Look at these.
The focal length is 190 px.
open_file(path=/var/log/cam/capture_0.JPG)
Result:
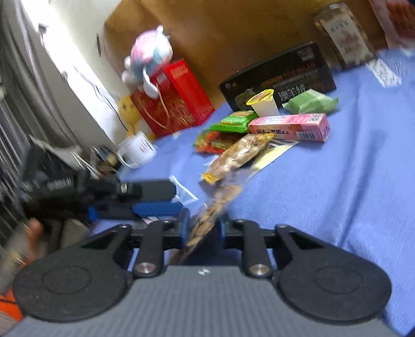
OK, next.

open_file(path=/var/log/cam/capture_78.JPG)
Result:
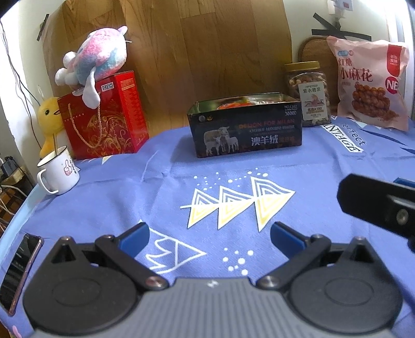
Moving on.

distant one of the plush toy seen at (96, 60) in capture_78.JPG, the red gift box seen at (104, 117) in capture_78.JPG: The red gift box.
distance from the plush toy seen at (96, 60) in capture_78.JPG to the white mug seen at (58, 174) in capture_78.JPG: 0.254 meters.
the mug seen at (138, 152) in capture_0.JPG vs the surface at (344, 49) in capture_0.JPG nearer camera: The surface at (344, 49) in capture_0.JPG.
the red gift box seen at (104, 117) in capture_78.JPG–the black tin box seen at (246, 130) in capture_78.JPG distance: 0.328 meters.
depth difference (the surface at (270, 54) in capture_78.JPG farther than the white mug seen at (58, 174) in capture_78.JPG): 0.080 meters.
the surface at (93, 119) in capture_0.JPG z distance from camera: 0.793 meters.
